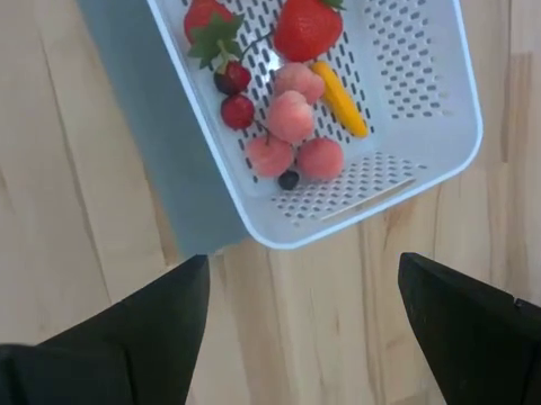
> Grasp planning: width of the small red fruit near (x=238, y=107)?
Just about 2.2 centimeters.
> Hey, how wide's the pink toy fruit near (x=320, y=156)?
Probably around 3.1 centimeters.
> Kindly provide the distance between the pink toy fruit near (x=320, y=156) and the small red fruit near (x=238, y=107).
That's roughly 6.4 centimeters.
